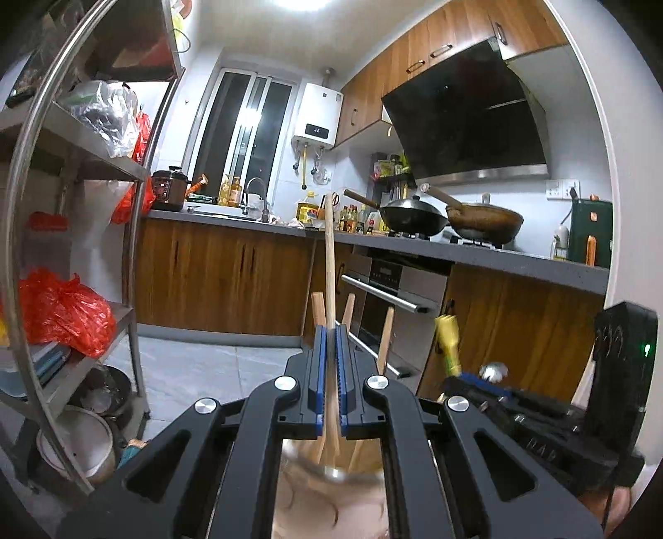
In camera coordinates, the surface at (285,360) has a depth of 4.8 feet.
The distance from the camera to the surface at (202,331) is 4.6 feet.
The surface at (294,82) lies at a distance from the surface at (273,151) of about 2.6 feet.
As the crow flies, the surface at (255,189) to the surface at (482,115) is 5.4 feet.
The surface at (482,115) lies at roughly 2.7 feet from the camera.
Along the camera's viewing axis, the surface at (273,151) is 6.7 feet out.
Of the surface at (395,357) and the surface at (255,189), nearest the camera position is the surface at (395,357).
